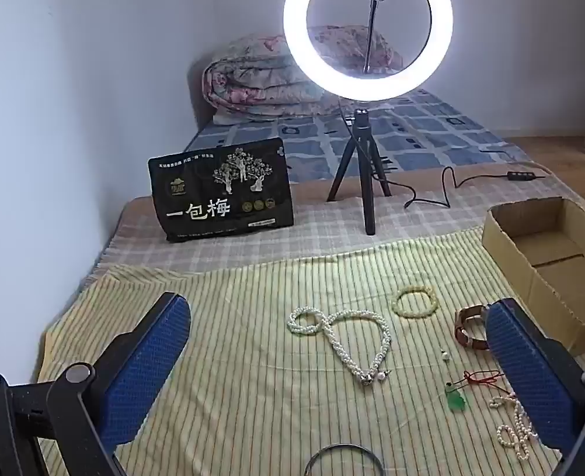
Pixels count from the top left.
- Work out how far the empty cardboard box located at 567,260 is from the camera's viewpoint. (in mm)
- 429 millimeters
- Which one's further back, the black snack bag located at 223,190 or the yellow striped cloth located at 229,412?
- the black snack bag
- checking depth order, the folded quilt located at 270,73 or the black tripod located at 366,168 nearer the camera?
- the black tripod
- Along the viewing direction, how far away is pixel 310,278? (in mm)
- 502 millimeters
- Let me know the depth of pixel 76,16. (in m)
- 0.469 meters
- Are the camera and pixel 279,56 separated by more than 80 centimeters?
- yes
